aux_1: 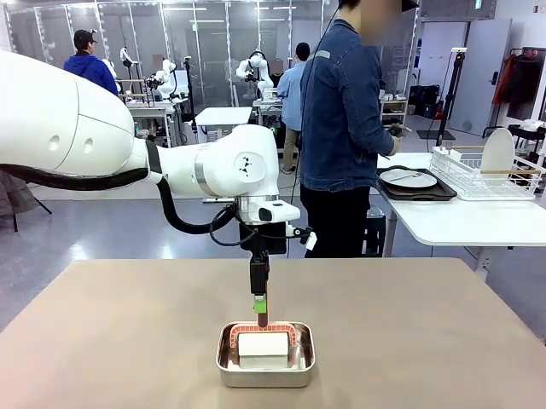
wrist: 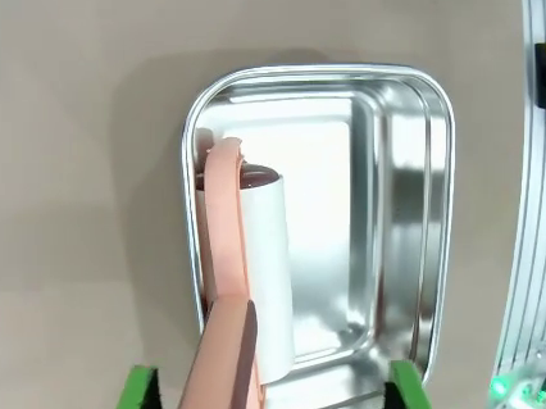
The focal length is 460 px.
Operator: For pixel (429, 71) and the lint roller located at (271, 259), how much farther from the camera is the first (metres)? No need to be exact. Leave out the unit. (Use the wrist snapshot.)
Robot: 0.06
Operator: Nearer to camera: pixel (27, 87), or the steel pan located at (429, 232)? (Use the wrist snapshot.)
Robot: pixel (27, 87)
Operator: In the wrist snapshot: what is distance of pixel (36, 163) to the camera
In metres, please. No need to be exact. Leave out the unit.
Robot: 0.21
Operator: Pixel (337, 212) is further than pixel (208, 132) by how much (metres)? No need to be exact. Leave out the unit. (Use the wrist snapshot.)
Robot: 0.04
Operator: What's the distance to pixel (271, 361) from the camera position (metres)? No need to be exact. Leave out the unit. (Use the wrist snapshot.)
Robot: 0.22
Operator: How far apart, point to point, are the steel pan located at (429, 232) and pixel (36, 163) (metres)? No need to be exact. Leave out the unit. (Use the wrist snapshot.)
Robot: 0.20
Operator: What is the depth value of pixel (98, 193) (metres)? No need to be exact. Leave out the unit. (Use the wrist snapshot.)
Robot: 0.22
